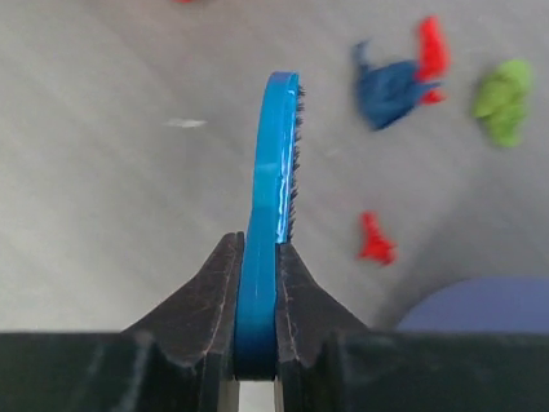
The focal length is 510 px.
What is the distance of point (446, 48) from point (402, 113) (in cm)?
8.5

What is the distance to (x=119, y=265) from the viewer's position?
344 millimetres

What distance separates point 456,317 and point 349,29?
0.230 m

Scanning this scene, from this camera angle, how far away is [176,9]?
14.08 inches

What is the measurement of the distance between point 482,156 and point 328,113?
0.143 metres

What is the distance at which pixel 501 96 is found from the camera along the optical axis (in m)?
0.406

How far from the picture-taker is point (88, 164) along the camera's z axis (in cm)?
33.9

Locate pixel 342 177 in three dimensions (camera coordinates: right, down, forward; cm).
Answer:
(5.3, -2.2, 39.1)

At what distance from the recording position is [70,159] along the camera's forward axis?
336 millimetres

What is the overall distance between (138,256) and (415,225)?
0.216 metres

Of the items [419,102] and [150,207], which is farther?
[419,102]

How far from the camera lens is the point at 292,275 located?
4.32 inches

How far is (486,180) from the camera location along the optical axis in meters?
0.429

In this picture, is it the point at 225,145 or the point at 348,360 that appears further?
the point at 225,145

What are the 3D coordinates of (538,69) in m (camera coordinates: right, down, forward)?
(0.235, -0.122, 0.447)

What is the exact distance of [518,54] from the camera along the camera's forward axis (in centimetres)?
44.1

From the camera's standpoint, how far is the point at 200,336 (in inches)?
3.04

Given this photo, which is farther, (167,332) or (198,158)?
(198,158)

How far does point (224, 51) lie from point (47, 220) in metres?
0.171

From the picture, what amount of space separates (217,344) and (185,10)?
0.331 metres

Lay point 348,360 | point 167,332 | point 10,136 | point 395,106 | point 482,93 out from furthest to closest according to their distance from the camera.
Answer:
point 482,93 > point 395,106 > point 10,136 > point 167,332 > point 348,360

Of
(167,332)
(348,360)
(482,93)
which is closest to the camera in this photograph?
(348,360)

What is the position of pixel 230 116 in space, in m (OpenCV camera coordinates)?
(-0.032, -0.065, 0.368)
